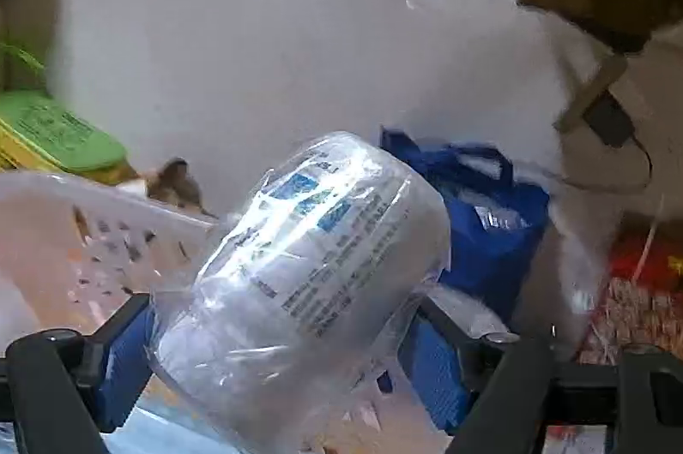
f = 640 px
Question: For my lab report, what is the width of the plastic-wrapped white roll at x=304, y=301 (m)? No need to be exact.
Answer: 0.04 m

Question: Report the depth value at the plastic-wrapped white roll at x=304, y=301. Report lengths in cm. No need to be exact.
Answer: 12 cm

